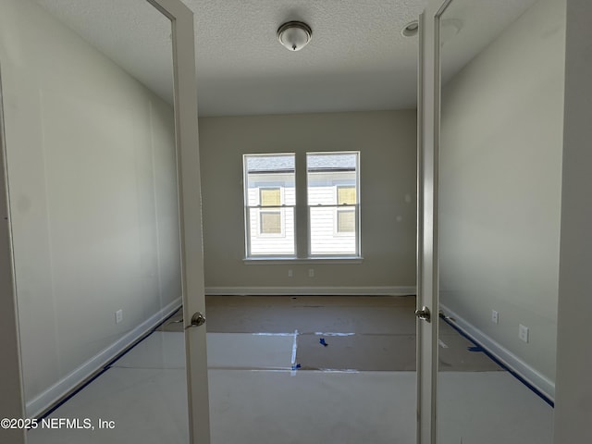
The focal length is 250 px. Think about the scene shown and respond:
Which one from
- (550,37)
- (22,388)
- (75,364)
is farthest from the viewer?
(75,364)

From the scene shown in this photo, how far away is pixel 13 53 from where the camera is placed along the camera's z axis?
2.91 feet

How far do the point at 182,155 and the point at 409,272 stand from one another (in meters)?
3.96

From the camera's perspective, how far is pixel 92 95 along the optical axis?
4.56 ft

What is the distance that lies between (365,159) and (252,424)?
3624 millimetres

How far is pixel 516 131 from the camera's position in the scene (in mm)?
1171

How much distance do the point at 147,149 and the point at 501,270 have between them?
6.68 ft

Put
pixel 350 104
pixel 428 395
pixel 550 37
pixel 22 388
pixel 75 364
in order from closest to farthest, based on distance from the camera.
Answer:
pixel 22 388
pixel 550 37
pixel 428 395
pixel 75 364
pixel 350 104

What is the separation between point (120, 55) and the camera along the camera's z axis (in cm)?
143

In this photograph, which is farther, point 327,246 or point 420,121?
point 327,246

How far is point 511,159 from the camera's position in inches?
47.6

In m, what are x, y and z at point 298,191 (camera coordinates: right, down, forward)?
(0.04, -0.51, 4.10)

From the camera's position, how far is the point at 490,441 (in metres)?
1.10

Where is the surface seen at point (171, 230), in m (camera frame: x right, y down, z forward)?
(-0.59, 0.04, 1.18)

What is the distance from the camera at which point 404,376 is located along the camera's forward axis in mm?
2055

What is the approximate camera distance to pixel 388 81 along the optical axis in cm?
300

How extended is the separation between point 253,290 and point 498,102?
12.5 feet

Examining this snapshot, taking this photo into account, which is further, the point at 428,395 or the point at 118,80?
the point at 118,80

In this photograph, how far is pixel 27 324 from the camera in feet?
2.93

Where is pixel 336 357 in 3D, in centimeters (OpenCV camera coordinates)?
(38, 129, 236)

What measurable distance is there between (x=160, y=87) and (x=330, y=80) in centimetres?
228

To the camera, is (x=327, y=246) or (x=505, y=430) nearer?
(x=505, y=430)

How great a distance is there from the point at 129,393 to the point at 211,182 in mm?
3181
